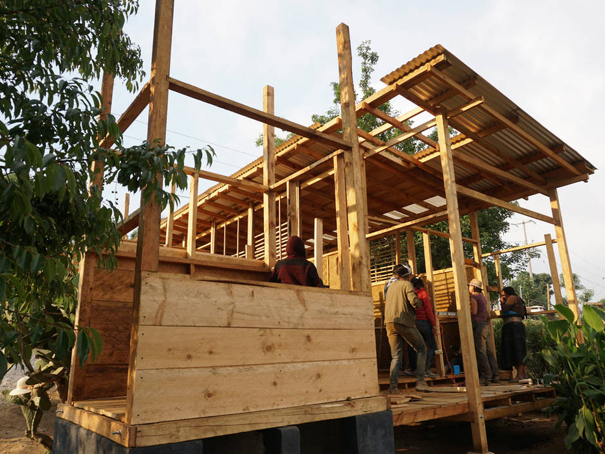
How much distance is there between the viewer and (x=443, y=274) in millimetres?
9924

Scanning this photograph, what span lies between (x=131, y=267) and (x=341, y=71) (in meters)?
3.50

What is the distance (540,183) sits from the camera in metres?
9.10

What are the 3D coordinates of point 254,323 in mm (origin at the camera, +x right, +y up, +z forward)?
(-379, -767, 3519)

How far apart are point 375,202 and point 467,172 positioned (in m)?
2.08

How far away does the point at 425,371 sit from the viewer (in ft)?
25.1

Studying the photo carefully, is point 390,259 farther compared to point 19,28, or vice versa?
point 390,259

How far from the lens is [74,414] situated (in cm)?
380

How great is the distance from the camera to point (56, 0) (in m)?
3.29

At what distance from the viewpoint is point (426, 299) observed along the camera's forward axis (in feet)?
23.0

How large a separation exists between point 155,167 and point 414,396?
14.7ft

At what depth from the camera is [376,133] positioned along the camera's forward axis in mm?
7563

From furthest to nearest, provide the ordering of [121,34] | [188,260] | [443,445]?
[443,445], [188,260], [121,34]

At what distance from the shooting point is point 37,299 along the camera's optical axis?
10.6 feet

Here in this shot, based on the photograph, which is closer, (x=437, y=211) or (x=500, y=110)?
(x=500, y=110)

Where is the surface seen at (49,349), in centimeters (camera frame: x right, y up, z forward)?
(-397, -193, 699)

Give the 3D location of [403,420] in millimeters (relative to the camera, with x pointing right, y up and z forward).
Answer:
(1104, -2111, 4852)

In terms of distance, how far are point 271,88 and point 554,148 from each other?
532 cm

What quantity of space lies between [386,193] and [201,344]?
704 cm

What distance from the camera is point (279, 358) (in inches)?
142

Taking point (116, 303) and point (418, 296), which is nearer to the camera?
point (116, 303)

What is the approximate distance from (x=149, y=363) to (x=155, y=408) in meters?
0.29

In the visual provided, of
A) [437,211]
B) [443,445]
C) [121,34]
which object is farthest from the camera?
[437,211]
